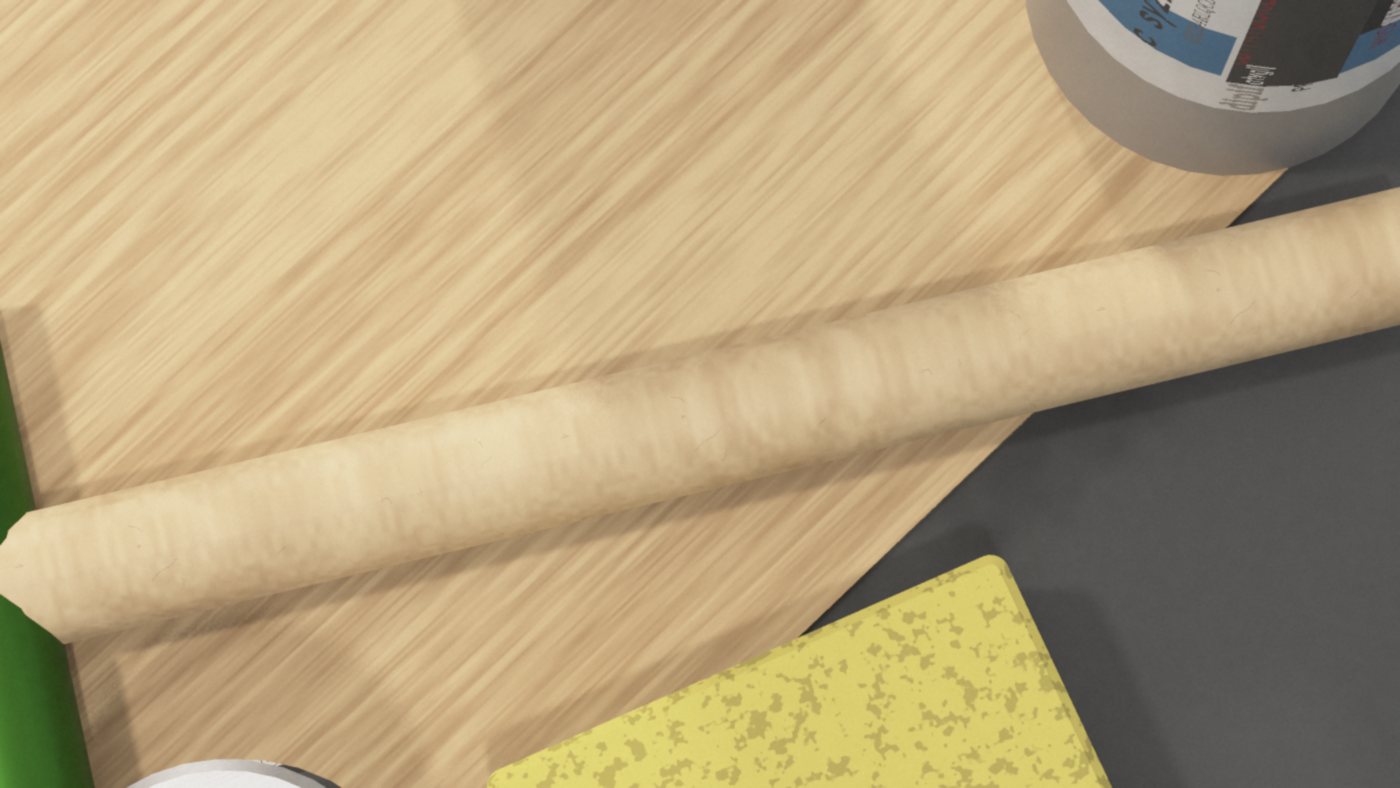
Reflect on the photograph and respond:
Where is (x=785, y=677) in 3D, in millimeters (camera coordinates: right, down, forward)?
(15, 49, 684)

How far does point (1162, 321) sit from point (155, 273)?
18.6 centimetres

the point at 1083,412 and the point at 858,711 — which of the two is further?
the point at 1083,412

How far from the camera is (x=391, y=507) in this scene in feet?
2.291

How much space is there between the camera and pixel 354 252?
73.5cm

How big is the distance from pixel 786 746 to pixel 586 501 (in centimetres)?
5.9

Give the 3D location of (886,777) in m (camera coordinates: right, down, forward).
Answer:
(0.032, 0.066, 0.680)

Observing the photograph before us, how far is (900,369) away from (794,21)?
0.263 feet

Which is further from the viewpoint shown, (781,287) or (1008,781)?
(781,287)

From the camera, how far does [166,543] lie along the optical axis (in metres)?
0.696

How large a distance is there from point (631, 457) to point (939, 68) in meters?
0.102

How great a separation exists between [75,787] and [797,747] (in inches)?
4.99

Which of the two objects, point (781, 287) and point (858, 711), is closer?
point (858, 711)

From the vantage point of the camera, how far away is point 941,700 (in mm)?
683

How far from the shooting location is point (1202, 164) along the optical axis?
2.406 feet

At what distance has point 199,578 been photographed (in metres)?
0.698

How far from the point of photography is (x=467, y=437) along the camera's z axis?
27.61 inches

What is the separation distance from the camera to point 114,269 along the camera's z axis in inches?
28.88

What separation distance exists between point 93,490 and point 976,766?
0.171m

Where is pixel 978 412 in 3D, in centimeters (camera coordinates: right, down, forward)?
(5.0, 0.3, 70.9)

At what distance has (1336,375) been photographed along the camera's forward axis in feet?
2.401
